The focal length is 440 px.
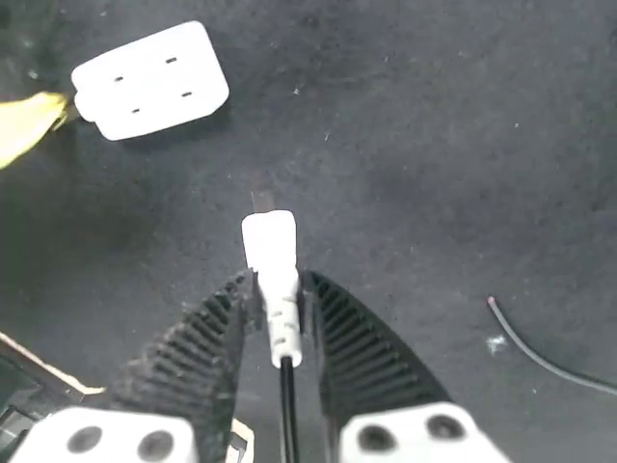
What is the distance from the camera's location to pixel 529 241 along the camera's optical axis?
0.654ft

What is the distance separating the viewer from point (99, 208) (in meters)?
0.205

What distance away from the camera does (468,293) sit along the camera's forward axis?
21.6cm

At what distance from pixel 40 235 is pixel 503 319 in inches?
9.15

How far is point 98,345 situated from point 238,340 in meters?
0.177

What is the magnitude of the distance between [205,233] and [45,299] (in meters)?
0.101

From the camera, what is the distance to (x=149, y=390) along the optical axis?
0.281 feet

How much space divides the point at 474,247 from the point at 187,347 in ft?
0.490

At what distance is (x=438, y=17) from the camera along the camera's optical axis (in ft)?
0.513

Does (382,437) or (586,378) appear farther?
(586,378)

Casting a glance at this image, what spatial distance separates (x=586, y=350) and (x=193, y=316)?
0.217 meters

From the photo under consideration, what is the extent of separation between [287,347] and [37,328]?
0.191 metres

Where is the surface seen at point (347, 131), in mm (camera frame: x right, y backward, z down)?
(18, -179, -38)

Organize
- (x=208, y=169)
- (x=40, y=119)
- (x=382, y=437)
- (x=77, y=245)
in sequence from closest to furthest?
1. (x=382, y=437)
2. (x=40, y=119)
3. (x=208, y=169)
4. (x=77, y=245)

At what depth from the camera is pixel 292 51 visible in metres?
0.165

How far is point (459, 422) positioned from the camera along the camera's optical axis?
7.8 centimetres

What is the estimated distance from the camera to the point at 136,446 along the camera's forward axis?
73mm

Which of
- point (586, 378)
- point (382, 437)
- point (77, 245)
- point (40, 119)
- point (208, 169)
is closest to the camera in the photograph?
point (382, 437)

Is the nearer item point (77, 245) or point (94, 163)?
point (94, 163)

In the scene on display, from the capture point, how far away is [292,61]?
16.7cm

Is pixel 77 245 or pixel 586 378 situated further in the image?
pixel 586 378

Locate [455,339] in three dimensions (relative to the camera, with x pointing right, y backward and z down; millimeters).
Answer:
(80, -231, 60)

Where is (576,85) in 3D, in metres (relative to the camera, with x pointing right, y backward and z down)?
(0.103, -0.165, -0.052)
